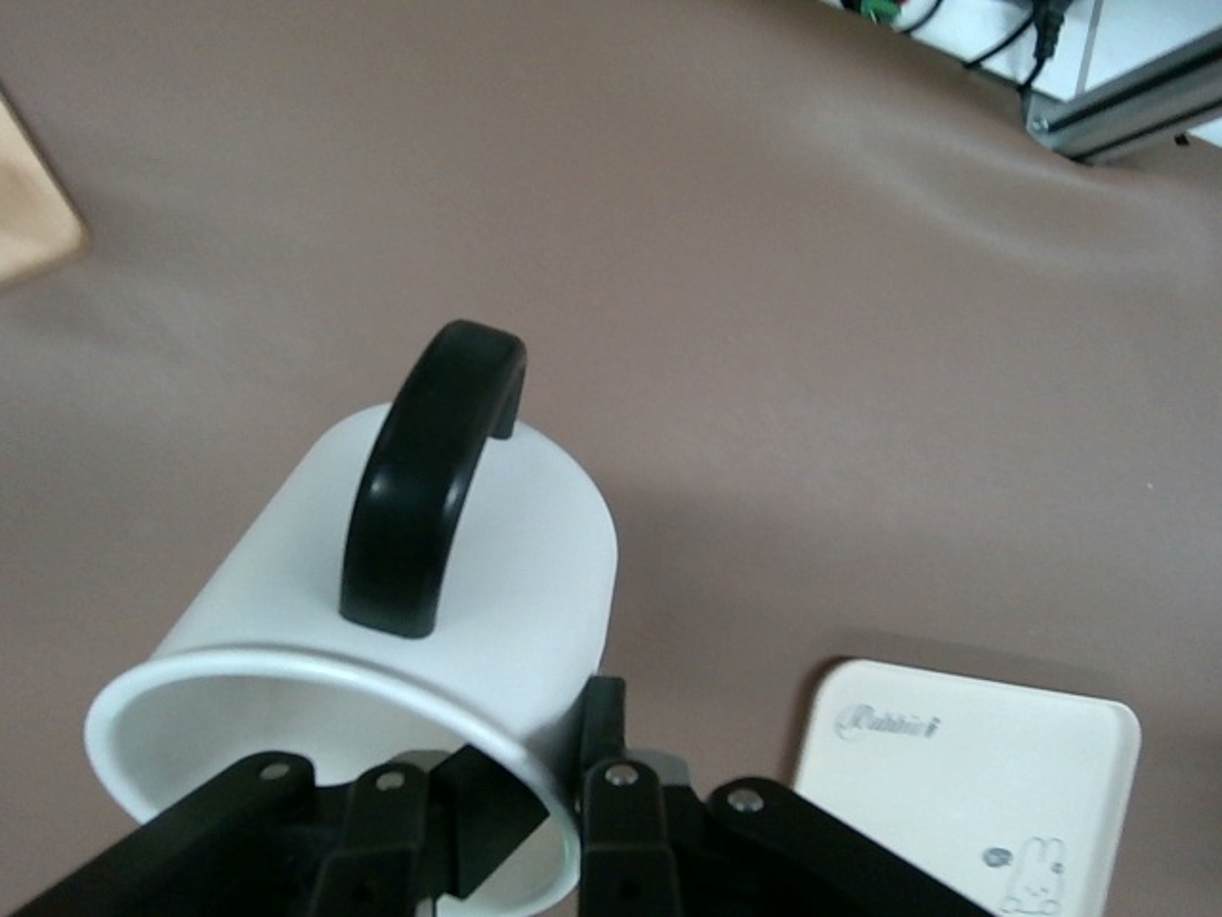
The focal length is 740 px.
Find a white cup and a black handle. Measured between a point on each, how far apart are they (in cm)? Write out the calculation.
White cup: at (260, 669), depth ≈ 11.2 cm
Black handle: at (461, 396), depth ≈ 12.4 cm
Offset in the image plane ≈ 5.1 cm
Depth offset = 12.4 - 11.2 = 1.2 cm
Total distance = sqrt(offset in the image plane^2 + depth offset^2) = sqrt(5.1^2 + 1.2^2) = 5.2 cm
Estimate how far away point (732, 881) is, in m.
0.108
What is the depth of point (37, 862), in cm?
40.7
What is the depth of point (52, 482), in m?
0.399
